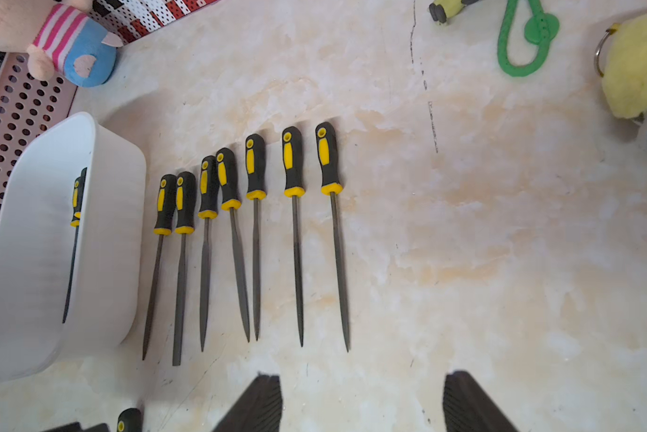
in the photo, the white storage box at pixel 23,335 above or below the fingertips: above
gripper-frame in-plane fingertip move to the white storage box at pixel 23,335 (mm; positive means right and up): [-367, -173]
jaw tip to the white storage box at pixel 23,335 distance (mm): 447
